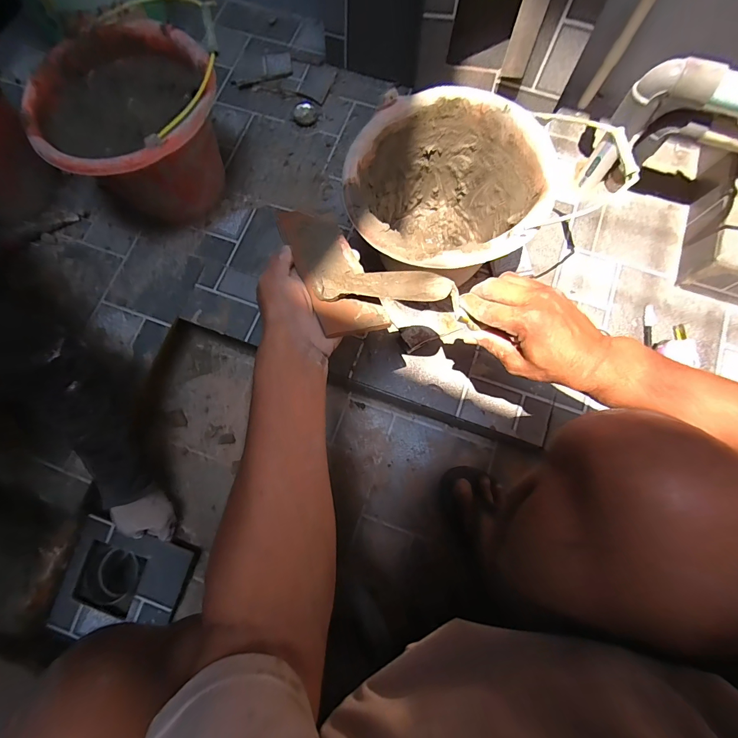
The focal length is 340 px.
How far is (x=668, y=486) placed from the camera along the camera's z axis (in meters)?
0.23

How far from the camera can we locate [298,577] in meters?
0.27

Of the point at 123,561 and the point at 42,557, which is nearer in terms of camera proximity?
the point at 42,557

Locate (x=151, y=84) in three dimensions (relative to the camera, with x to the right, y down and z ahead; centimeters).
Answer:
(-37.4, -48.6, 59.9)

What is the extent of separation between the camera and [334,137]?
74.8 cm

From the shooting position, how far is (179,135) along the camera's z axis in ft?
1.70

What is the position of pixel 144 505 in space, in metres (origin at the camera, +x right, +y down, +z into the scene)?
(-0.378, 0.231, 0.564)

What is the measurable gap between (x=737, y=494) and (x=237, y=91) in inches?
40.57

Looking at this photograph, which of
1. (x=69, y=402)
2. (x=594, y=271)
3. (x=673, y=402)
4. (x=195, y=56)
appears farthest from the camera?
(x=594, y=271)

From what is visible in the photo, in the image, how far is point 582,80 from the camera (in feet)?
2.32

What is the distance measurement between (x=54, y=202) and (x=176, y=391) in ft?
1.61

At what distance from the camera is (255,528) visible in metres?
0.26

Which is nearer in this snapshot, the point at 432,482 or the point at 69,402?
the point at 69,402

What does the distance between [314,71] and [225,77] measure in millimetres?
200

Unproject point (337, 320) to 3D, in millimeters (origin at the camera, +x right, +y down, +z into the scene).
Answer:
(-32, -48, 347)

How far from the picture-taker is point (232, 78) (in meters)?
0.78

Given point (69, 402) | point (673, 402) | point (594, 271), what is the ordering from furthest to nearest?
1. point (594, 271)
2. point (69, 402)
3. point (673, 402)

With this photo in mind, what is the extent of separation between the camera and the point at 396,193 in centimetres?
62.0

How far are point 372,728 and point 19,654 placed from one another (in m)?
0.75

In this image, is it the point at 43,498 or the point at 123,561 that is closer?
the point at 43,498

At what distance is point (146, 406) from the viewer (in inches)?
25.33

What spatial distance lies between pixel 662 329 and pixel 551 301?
0.47m

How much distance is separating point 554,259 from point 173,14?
1.08m
